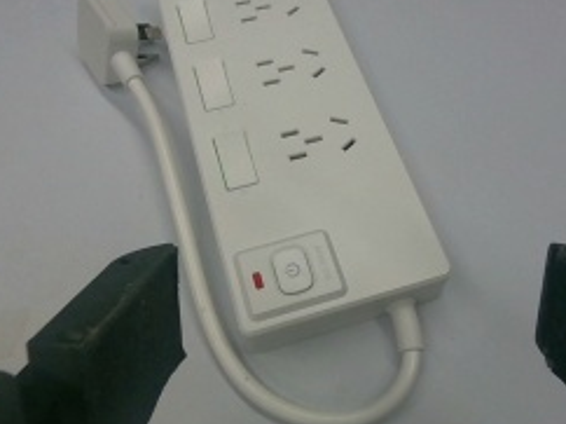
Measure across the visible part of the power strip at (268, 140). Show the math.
Physical span ≈ 8.6 cm
Opposite edges: (197, 163), (378, 107)
Span in the image = √((378 - 197)² + (163 - 107)²) = 189 px
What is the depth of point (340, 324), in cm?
20.6
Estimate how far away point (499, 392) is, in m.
0.202
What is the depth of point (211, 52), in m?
0.248
